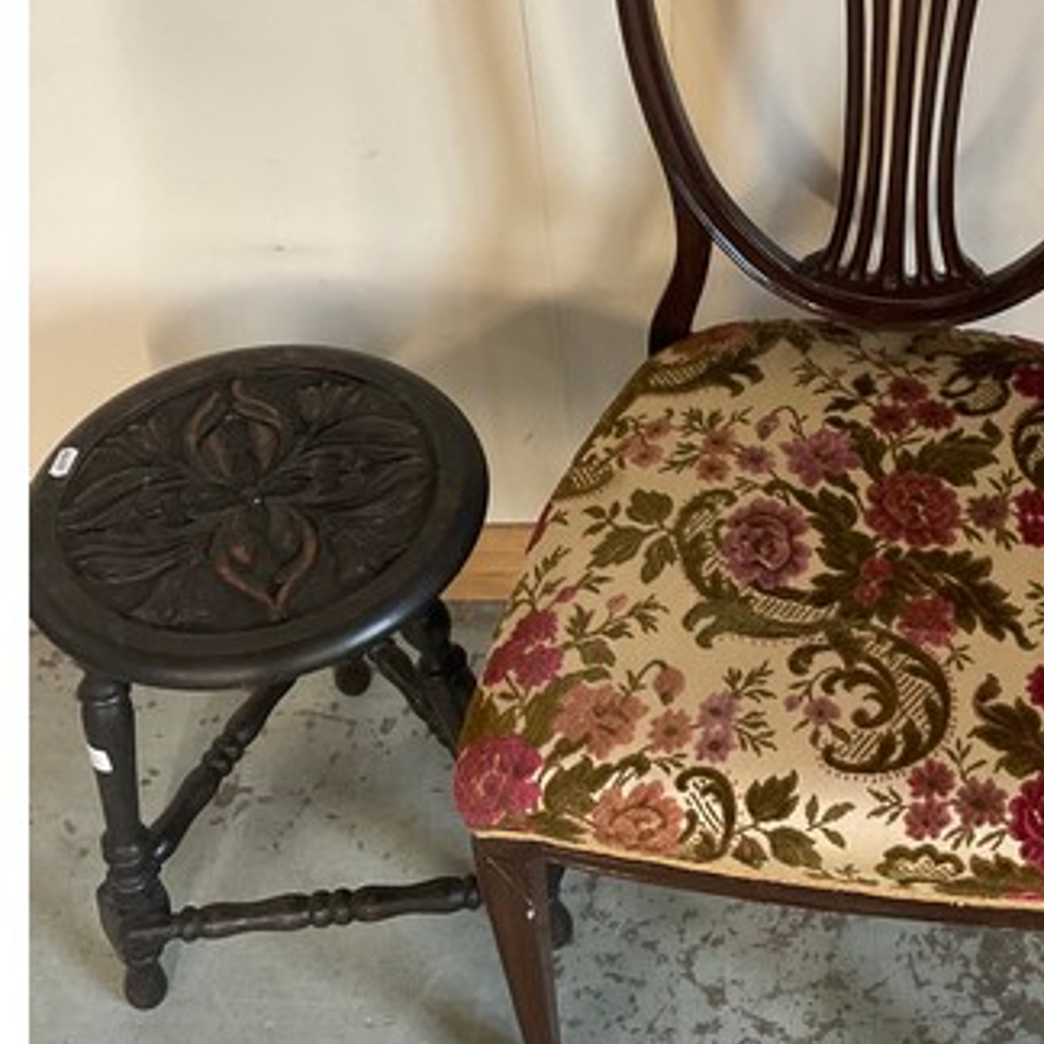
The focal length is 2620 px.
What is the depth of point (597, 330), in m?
2.214
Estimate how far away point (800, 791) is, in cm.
171.0
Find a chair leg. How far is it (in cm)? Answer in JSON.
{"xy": [526, 952], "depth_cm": 189.0}
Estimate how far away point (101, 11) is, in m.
1.979
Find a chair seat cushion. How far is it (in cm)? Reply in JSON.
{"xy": [861, 633], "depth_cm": 176.0}
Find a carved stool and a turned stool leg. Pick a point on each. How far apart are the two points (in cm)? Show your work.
Carved stool: at (249, 591), depth ≈ 185.2 cm
Turned stool leg: at (124, 839), depth ≈ 201.4 cm
Gap in the image plane ≈ 23.7 cm
Depth gap = 201.4 − 185.2 = 16.2 cm
Distance = √(gap in the image plane² + depth gap²) = √(23.7² + 16.2²) = 28.7 cm
